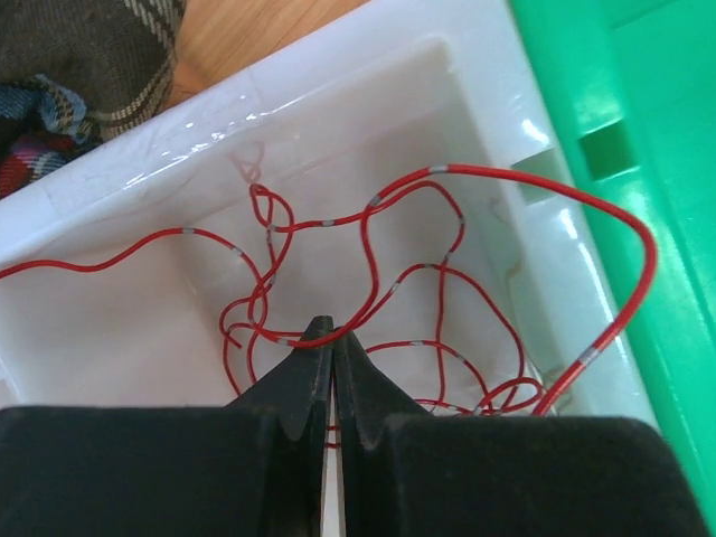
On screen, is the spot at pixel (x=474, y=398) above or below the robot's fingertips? Below.
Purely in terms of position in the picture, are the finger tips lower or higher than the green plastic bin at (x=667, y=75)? Lower.
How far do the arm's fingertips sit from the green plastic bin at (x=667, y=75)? 12.0 centimetres.
